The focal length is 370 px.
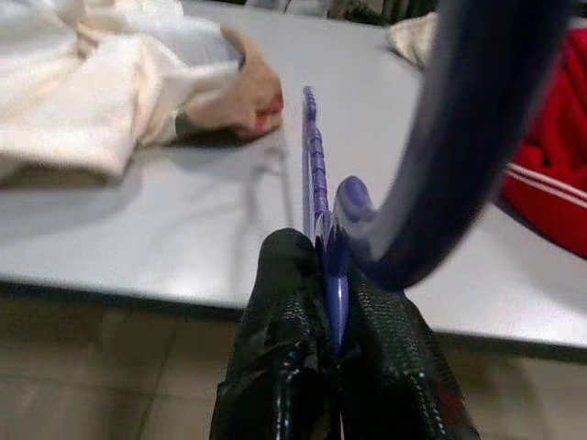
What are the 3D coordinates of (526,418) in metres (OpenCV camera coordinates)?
(0.499, 0.435, 0.792)

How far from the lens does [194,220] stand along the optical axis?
0.727ft

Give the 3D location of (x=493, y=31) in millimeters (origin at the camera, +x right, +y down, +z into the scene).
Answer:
(21, -19, 39)

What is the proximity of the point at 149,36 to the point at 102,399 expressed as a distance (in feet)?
2.542

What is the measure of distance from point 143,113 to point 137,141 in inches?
0.92

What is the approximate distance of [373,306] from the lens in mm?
64

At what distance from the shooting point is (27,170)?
0.764 feet

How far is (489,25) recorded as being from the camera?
0.039 metres

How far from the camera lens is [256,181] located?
262mm

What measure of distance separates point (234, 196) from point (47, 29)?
0.602 ft

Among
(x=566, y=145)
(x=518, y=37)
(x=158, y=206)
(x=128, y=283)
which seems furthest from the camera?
(x=566, y=145)

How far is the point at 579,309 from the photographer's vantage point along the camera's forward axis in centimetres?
20.8

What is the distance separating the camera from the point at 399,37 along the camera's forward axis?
56.8 centimetres

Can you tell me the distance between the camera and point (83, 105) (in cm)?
22.7

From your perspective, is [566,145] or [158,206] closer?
[158,206]

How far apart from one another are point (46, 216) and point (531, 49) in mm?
234

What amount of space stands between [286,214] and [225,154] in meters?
0.079

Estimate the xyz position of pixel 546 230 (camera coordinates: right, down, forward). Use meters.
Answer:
(0.172, 0.010, 0.252)

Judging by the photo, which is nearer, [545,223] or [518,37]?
[518,37]

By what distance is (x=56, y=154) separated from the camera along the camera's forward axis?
0.671 ft

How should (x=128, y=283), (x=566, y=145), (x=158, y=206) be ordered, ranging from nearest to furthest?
(x=128, y=283)
(x=158, y=206)
(x=566, y=145)

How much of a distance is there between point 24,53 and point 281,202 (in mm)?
204
